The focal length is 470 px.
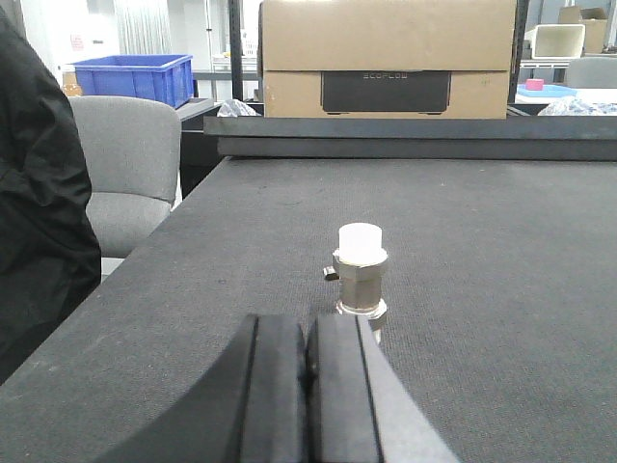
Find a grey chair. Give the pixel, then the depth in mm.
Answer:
(126, 164), 1176 mm

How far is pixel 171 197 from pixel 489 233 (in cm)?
82.3

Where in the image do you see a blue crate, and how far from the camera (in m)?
[136, 78], 1.486 m

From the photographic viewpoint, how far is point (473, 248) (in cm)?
51.6

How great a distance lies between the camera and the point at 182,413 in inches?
2.93

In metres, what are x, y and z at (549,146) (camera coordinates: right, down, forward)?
(0.465, -0.118, 0.883)

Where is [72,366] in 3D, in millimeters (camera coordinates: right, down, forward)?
(-162, 113, 347)

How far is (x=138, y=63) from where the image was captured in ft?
5.719

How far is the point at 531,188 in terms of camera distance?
702 millimetres

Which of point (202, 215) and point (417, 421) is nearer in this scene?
point (417, 421)

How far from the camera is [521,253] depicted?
50.2 cm

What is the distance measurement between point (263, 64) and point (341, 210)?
0.433 meters

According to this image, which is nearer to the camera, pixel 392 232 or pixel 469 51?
pixel 392 232

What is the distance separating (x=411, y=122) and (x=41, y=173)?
2.028 feet

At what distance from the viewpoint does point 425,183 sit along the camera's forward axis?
2.396 ft

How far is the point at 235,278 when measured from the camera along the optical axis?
46.3 cm

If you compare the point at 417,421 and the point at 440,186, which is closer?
the point at 417,421

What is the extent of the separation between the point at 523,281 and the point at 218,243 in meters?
0.318

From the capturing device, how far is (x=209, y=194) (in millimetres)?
712

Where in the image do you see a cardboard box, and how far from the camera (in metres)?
[386, 43], 0.872 metres
